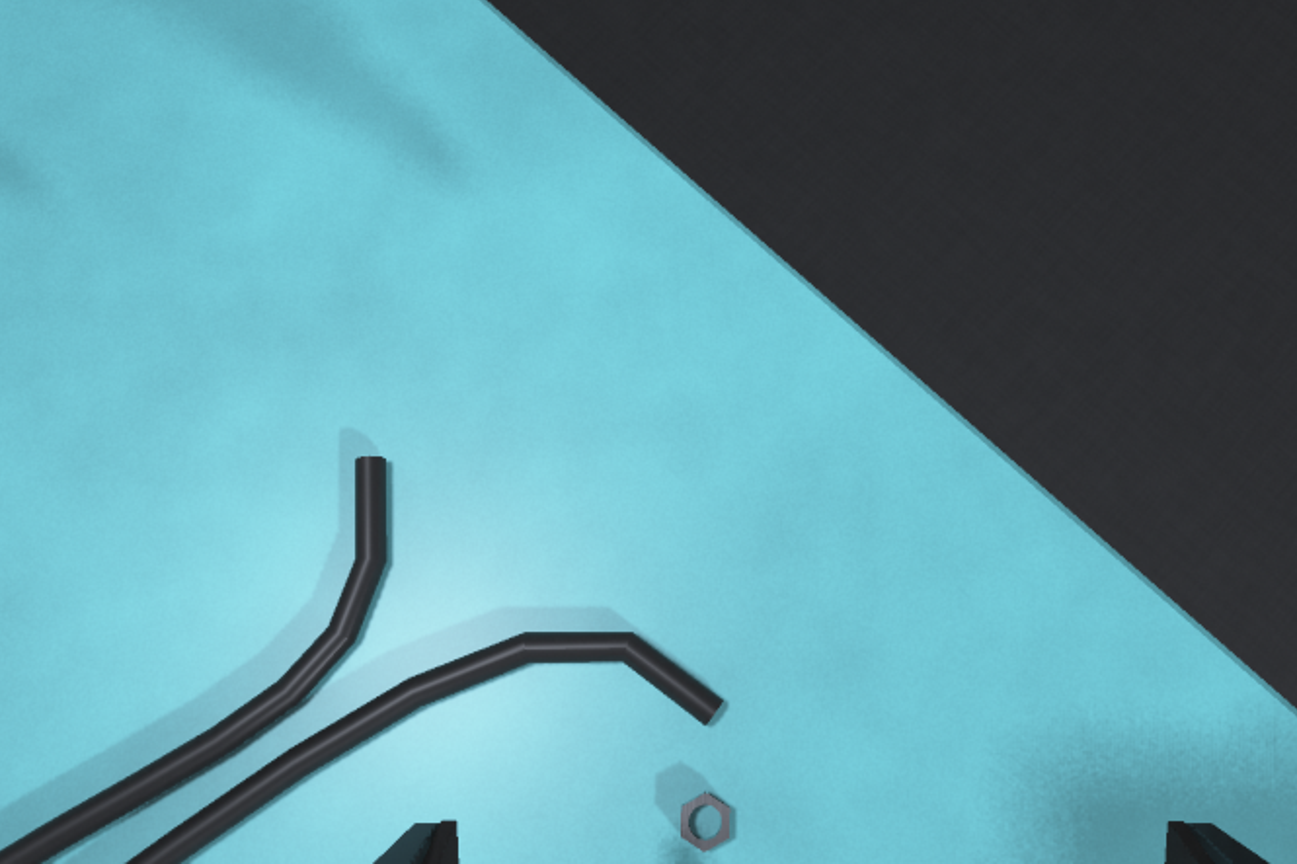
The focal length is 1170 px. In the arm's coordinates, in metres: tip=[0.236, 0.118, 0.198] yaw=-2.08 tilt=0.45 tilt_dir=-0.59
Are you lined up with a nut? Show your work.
Nut: pixel (722, 829)
Going straight down, the gripper lands at: (754, 791)
Gap right in the image ≈ -0.006 m
Gap up in the image ≈ -0.007 m
Image right, in the arm's axes = (cos(yaw), sin(yaw)) = (cos(-2.08), sin(-2.08)) = (-0.487, -0.873)
Image up, in the arm's axes = (-sin(yaw), cos(yaw)) = (0.873, -0.487)
Move = gap right × image right + gap up × image up = -0.006 × (-0.487, -0.873) + (-0.007) × (0.873, -0.487) = (-0.003, 0.009) m
Goal = tip + move = (0.236, 0.118) + (-0.003, 0.009) = (0.233, 0.127) m
Length of the move = √((-0.003)² + 0.009²) = 0.009 m
Lined up (within 0.02 m)? 0.009 < 0.02, so yes
